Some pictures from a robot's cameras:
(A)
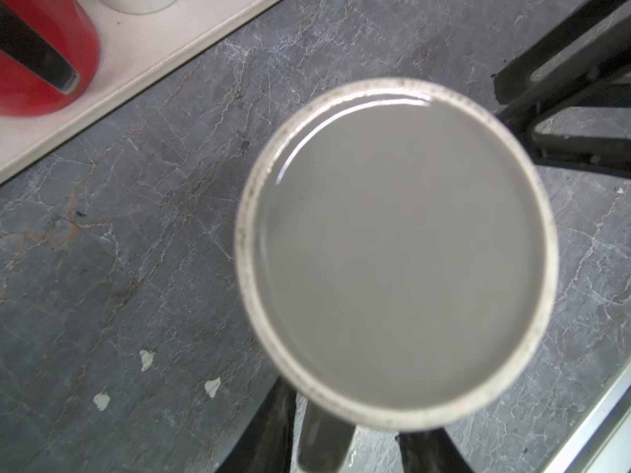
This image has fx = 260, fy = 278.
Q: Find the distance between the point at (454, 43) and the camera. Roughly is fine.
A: 189 mm
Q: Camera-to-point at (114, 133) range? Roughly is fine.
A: 186 mm
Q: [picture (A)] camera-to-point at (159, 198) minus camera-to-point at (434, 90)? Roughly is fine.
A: 118 mm
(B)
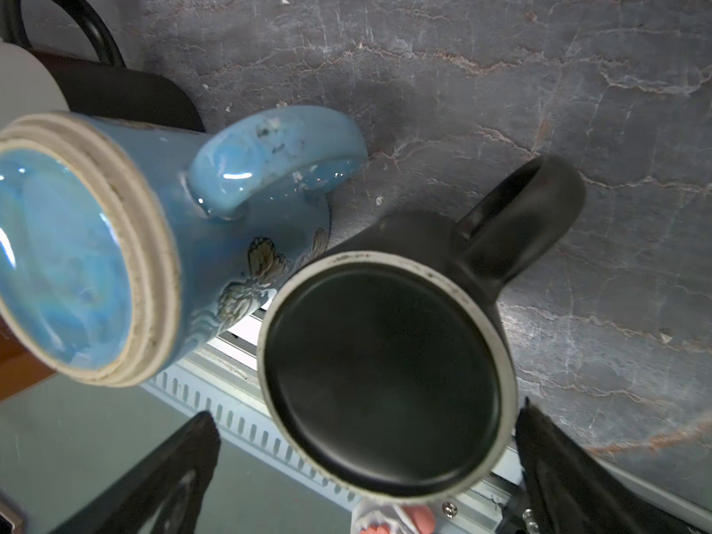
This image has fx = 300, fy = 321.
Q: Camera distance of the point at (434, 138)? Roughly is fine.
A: 156 mm
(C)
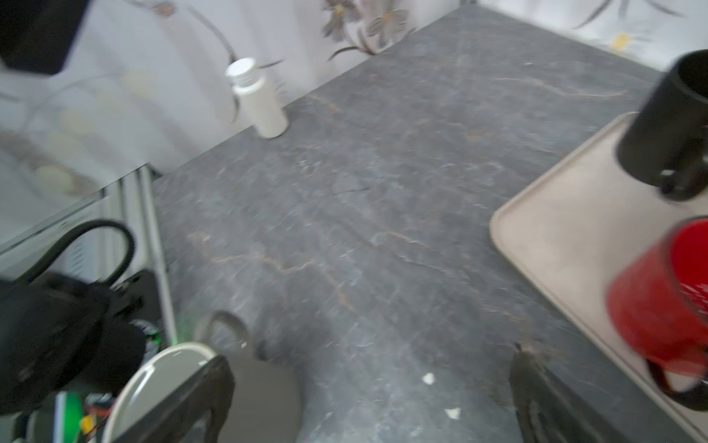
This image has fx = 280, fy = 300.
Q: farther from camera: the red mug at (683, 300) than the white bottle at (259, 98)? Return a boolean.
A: false
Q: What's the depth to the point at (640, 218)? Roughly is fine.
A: 271 mm
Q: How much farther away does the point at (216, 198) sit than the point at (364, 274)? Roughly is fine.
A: 116 mm
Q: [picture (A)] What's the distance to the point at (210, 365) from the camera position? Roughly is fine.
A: 166 mm
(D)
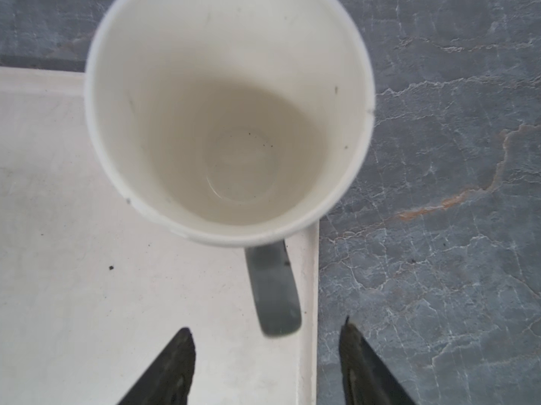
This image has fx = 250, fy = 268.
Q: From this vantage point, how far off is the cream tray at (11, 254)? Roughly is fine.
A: 155 mm
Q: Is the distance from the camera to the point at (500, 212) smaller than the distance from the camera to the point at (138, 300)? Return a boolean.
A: false
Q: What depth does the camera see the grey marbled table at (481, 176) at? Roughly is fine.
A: 191 mm
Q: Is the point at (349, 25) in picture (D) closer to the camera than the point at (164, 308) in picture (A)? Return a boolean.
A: true
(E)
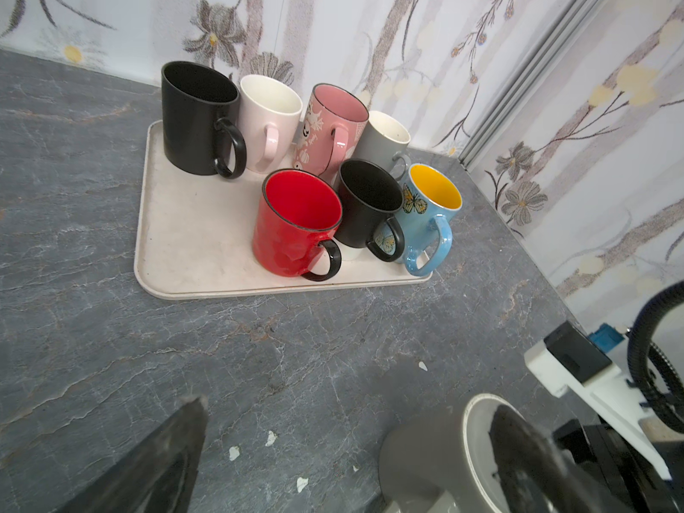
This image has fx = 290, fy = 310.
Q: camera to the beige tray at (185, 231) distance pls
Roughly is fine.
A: 324 mm
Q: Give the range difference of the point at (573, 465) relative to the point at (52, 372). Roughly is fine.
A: -152 mm
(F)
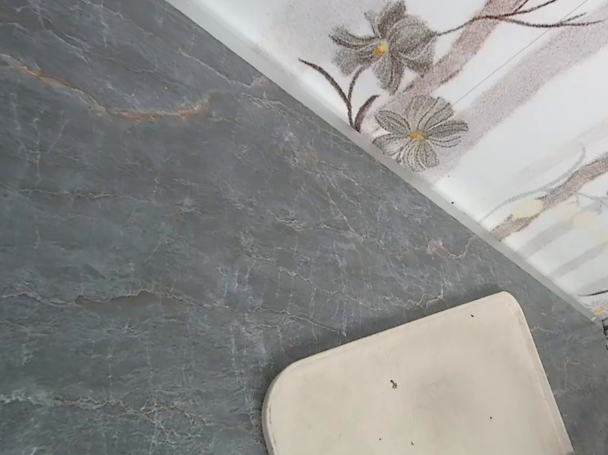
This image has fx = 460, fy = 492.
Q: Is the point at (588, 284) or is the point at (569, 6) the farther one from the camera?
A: the point at (588, 284)
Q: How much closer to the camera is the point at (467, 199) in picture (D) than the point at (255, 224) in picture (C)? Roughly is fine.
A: 199 mm
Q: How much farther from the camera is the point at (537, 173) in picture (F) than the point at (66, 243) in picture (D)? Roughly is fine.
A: 388 mm
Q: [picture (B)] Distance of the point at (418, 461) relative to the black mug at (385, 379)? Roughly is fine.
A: 27 mm
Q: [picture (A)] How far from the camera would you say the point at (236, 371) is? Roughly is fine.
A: 165 mm
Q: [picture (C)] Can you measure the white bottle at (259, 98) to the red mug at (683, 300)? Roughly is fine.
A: 479 mm
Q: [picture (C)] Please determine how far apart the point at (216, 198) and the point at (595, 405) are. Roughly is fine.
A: 481 mm
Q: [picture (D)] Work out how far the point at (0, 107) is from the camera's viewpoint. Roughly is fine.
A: 160 mm
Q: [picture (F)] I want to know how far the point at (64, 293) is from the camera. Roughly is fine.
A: 290 mm
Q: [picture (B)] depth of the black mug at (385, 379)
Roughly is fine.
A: 92 mm
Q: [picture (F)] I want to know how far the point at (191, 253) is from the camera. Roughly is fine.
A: 337 mm
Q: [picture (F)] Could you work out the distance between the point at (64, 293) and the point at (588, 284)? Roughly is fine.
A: 753 mm
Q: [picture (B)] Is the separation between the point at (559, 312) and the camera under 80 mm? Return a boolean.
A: false
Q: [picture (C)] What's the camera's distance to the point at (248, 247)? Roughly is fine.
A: 371 mm
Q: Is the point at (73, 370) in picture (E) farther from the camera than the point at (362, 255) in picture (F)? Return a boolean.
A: false
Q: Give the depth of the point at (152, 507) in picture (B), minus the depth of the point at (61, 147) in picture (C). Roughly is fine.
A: -364 mm
